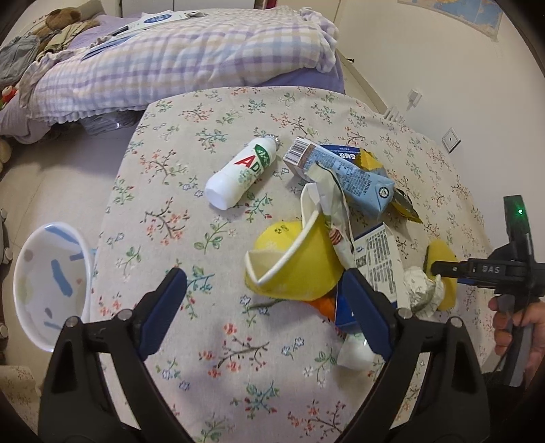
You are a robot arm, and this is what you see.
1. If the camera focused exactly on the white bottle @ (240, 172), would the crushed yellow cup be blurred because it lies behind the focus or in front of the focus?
In front of the focus.
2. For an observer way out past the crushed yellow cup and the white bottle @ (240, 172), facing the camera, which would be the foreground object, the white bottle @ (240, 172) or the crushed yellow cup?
The white bottle.
